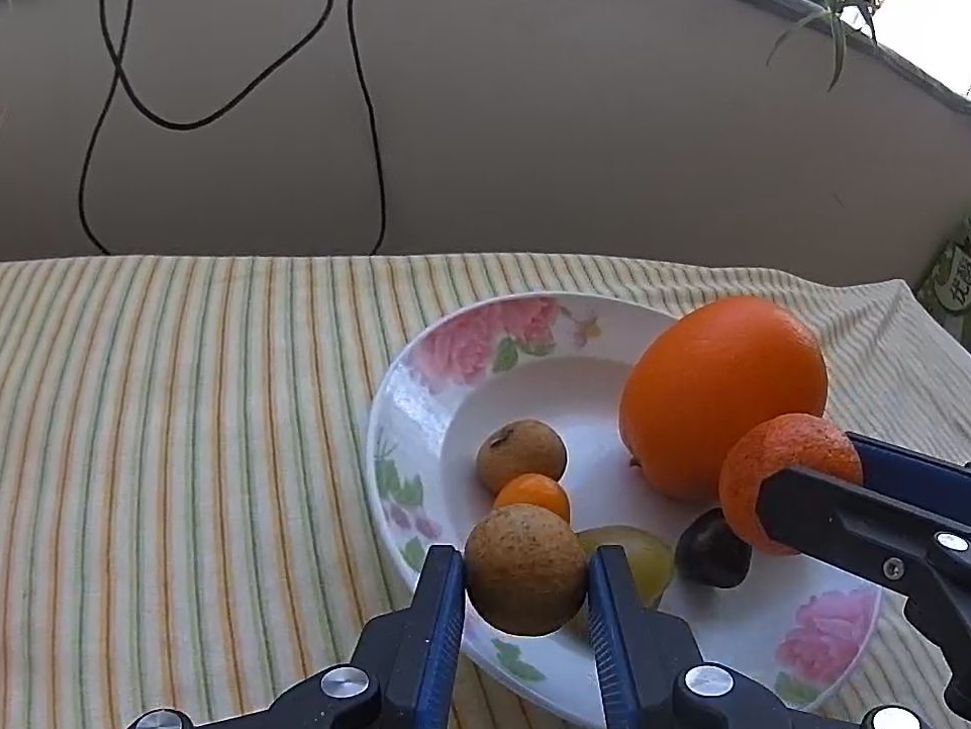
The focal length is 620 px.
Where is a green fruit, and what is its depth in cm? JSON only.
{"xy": [648, 555], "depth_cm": 16.2}
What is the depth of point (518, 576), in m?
0.111
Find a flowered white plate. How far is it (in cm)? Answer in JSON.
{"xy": [552, 359], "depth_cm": 23.4}
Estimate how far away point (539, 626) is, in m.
0.113
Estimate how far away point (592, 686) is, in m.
0.139
